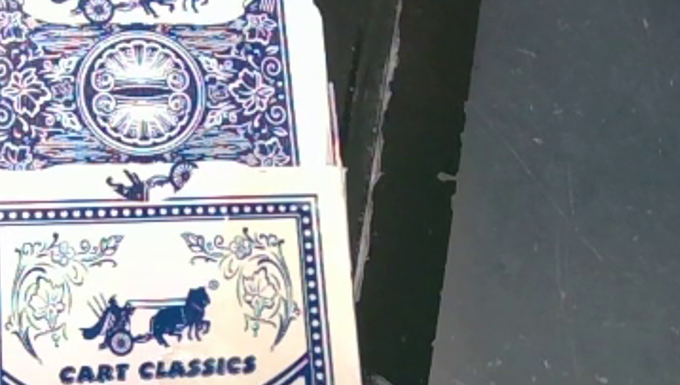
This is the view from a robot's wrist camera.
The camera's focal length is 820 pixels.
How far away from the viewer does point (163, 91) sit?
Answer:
Around 13.4 centimeters
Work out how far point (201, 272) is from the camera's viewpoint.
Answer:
Around 12.5 centimeters
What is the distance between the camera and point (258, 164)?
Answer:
Around 13.6 centimeters
